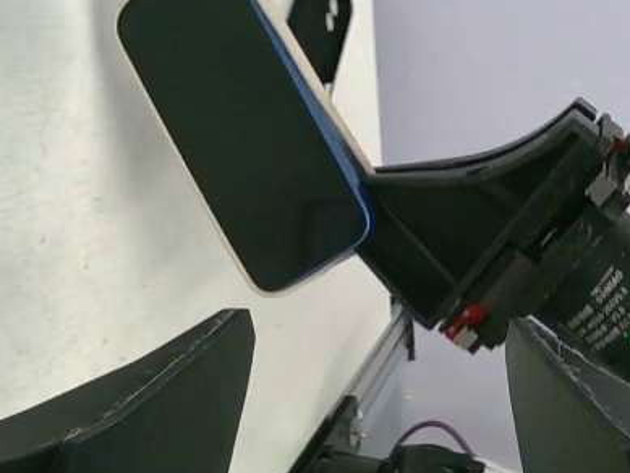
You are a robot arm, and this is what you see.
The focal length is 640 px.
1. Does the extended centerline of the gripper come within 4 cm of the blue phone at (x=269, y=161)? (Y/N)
N
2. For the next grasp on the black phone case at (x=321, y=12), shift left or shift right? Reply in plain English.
Left for the black phone case at (x=321, y=12).
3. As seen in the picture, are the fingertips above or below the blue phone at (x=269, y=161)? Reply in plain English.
The fingertips appear below the blue phone at (x=269, y=161) in the picture.
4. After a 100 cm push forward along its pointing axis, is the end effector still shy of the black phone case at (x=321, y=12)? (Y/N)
N
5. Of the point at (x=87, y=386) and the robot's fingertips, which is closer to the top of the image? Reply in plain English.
The robot's fingertips are closer to the top edge than the point at (x=87, y=386).
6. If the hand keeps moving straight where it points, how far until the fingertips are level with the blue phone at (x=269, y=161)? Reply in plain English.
11.2 cm from the fingertips.
